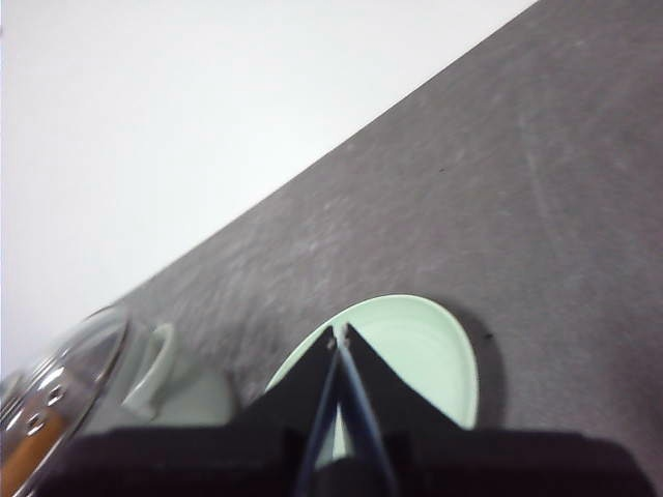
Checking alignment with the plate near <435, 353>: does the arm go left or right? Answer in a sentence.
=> To reach the plate near <435, 353>, the hand has to go right.
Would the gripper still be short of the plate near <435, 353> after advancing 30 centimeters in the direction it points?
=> no
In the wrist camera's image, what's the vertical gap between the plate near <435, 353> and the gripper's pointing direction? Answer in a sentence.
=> Seen from the wrist camera, the plate near <435, 353> sits off the gripper axis vertically, at 11.7 centimeters down.
